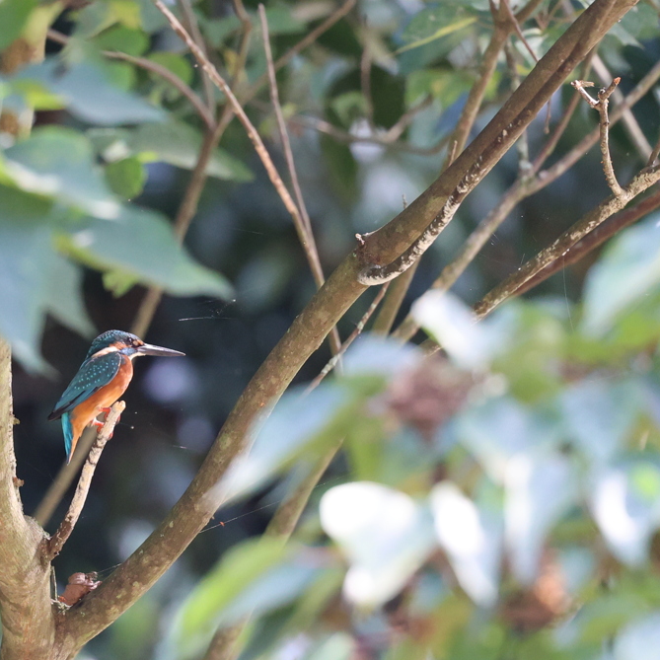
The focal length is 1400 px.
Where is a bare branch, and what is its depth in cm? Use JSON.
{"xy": [292, 171], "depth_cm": 113.2}
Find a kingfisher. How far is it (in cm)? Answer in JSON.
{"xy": [101, 382], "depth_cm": 135.2}
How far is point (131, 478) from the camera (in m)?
1.588
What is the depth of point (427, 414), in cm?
61.3
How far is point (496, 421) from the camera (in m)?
0.598
